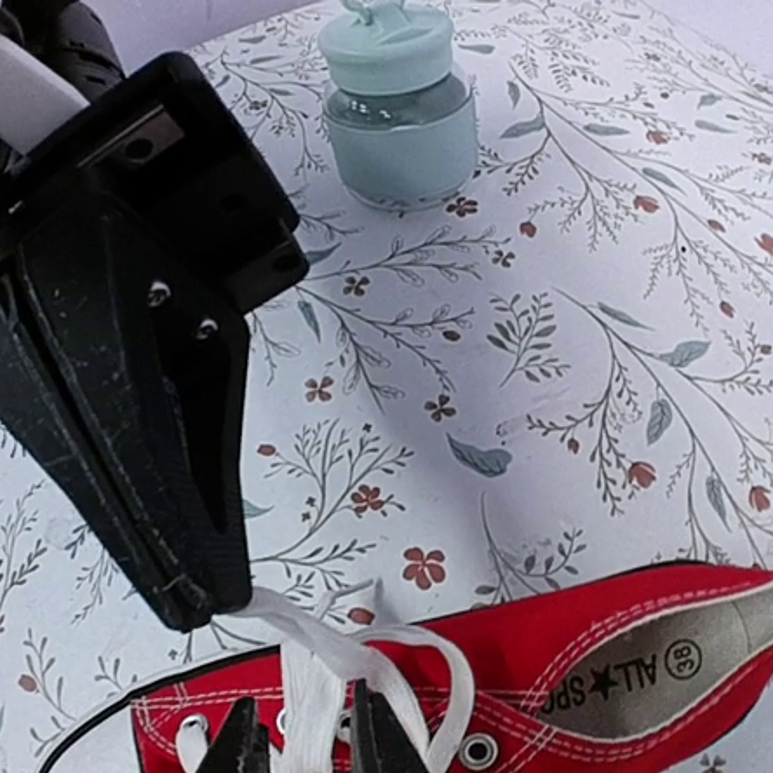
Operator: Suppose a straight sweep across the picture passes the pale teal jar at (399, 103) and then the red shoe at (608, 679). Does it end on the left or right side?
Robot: right
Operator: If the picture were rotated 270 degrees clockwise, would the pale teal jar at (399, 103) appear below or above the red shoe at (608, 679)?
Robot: below
